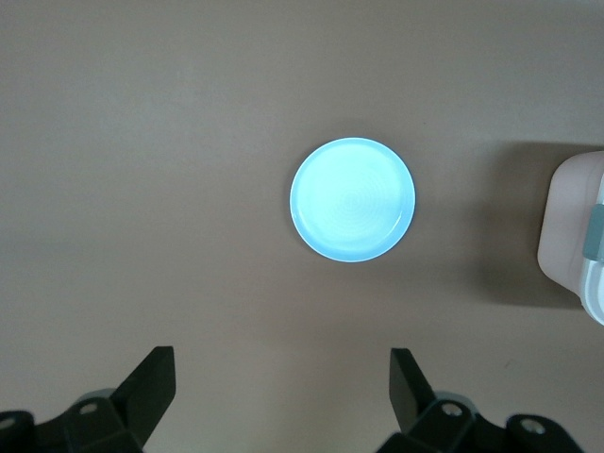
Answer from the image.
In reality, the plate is 18.6 centimetres wide.
